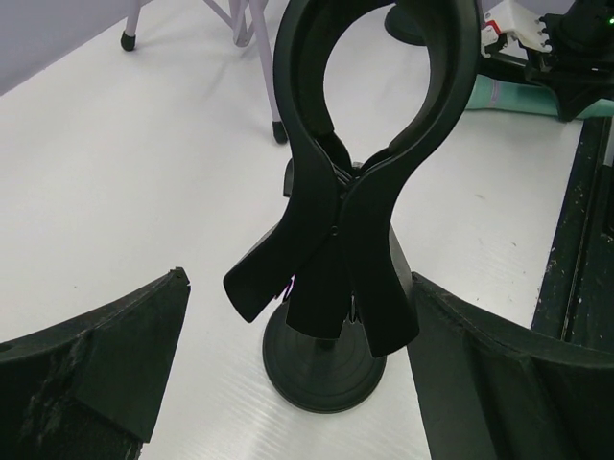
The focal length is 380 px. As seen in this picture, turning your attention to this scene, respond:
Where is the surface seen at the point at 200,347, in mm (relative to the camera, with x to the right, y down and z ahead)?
(-98, 101, 335)

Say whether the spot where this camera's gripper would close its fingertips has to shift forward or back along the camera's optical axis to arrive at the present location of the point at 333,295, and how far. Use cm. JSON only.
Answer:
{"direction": "back", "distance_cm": 3.9}

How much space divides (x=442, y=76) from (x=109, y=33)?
68.0 cm

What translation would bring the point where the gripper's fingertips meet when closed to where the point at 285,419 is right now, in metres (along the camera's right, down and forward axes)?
(-0.013, 0.132, 0.156)

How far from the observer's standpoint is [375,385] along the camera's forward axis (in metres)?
0.316

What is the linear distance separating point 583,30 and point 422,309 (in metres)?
0.443

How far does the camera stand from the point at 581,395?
5.1 cm

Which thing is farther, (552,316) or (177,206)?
(177,206)

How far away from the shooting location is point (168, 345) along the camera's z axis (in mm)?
130

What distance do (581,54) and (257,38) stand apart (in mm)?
355

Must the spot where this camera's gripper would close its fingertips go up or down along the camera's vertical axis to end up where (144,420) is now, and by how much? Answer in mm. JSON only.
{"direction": "down", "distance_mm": 37}

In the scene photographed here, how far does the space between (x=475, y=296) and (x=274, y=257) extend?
1.034 ft

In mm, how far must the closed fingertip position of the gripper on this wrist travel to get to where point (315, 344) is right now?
198

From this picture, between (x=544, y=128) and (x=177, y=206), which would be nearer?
(x=177, y=206)

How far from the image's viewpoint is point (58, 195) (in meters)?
0.423

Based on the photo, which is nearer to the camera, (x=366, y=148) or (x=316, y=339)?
(x=316, y=339)

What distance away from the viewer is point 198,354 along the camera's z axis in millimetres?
332

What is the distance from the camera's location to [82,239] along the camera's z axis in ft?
1.287

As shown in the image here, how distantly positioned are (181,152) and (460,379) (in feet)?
1.438

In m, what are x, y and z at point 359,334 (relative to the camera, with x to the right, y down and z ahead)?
(0.044, 0.090, 0.335)

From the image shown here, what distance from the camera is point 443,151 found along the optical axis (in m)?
0.468

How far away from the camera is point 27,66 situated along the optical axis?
529mm

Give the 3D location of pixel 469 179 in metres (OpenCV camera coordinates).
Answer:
(0.190, -0.065, 0.445)

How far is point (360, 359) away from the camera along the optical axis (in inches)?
12.75

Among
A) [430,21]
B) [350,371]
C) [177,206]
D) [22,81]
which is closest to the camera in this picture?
[430,21]

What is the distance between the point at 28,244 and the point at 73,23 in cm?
37.6

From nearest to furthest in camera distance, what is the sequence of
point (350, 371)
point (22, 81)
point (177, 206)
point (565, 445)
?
1. point (565, 445)
2. point (350, 371)
3. point (177, 206)
4. point (22, 81)
